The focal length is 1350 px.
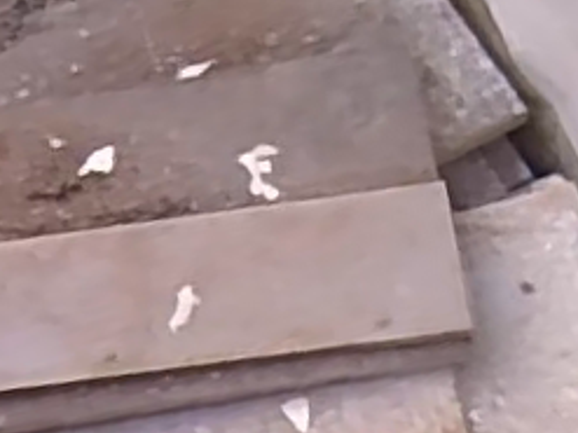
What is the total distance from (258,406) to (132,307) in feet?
0.212

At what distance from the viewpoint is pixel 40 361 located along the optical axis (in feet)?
1.751

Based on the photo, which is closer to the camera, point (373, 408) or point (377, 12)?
point (373, 408)

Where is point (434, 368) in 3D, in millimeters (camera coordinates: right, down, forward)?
(57, 60, 535)

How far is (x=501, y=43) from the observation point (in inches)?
24.10

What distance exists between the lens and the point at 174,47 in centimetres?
61.9

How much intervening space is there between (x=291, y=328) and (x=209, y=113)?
0.116 metres

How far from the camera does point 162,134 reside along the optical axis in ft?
1.928

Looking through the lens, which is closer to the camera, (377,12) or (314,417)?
(314,417)

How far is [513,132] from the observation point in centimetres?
61.0

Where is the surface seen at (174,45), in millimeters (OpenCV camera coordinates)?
(-53, -78, 620)

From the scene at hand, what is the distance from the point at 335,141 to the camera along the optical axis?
579 millimetres

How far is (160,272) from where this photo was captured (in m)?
0.549

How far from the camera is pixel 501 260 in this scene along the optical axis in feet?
1.882

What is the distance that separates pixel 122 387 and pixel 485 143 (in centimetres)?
19.7

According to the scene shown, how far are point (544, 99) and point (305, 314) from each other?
0.505ft

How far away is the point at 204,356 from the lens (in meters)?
0.532

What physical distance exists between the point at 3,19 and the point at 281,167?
0.178 m

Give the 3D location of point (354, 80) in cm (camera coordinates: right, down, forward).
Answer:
(2.8, -5.9, 59.5)

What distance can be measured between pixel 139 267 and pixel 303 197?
0.075m
